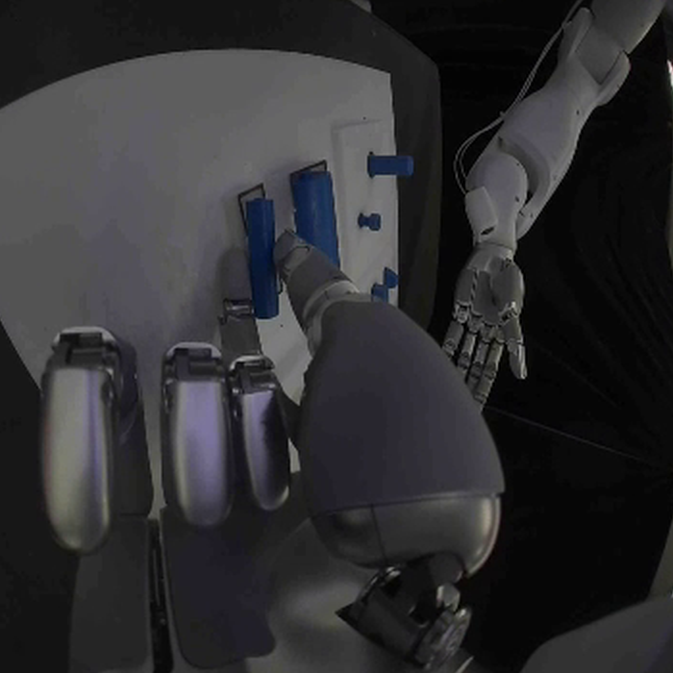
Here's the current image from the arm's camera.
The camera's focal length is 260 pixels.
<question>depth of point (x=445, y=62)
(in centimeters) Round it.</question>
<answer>91 cm</answer>
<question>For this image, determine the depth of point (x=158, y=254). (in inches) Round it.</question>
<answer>4 in</answer>
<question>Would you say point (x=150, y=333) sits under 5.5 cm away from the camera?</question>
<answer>nope</answer>
